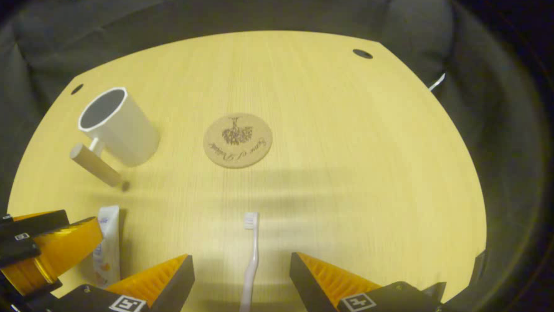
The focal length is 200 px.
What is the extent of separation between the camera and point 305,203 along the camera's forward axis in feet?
0.68

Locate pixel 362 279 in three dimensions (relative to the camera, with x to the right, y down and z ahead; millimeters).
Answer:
(58, 83, 94)

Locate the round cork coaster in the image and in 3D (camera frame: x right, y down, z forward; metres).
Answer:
[238, 139], at (-0.047, -0.023, 0.243)

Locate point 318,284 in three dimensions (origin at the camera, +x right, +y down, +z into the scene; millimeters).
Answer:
(28, 83, 93)

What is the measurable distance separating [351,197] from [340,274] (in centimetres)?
12.2

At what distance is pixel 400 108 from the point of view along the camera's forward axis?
0.32 metres

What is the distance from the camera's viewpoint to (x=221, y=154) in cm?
23.0

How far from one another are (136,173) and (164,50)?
0.47 m

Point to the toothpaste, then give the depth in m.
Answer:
[108, 245], 0.132 m

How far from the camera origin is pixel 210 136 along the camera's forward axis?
0.800 ft

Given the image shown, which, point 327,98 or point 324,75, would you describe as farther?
point 324,75

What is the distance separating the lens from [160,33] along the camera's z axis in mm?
449

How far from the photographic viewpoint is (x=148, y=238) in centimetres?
16.9

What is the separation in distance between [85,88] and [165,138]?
1.669 feet

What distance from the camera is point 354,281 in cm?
9.2

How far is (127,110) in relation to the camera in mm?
159

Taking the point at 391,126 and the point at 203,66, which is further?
the point at 203,66

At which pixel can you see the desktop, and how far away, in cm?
[373,192], 21.9 cm

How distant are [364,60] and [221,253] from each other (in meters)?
0.52

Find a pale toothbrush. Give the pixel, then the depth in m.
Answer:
(249,273), 0.159 m

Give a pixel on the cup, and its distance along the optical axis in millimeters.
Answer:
(122, 126), 159 millimeters

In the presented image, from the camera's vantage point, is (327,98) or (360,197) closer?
(360,197)
